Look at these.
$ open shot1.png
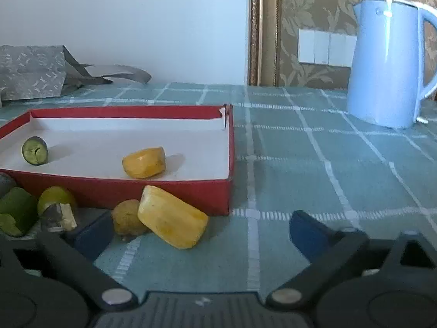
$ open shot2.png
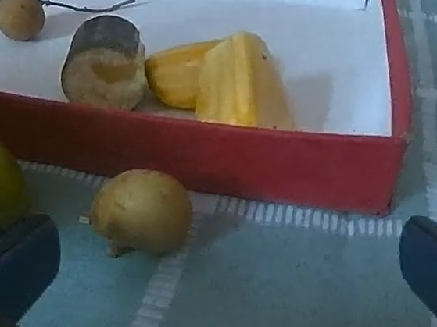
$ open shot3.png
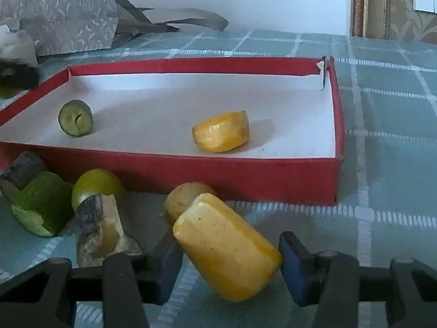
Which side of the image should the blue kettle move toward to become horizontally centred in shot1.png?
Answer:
left
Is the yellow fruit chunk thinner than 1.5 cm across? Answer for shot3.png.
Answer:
nope
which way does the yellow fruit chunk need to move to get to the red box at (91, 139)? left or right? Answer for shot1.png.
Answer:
left
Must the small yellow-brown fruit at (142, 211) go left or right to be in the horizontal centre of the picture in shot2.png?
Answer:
right
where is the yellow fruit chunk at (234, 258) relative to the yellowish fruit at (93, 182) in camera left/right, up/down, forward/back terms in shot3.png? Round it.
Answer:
right: 8 cm / down: 2 cm / back: 7 cm
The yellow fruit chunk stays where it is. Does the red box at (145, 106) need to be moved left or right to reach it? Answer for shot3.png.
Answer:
right
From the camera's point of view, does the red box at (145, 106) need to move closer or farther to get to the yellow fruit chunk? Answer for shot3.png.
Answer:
closer
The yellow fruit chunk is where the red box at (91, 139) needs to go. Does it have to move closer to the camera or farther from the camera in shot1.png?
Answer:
closer
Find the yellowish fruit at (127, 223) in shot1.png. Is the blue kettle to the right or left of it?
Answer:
right
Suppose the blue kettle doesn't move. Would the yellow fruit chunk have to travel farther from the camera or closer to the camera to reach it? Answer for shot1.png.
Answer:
farther
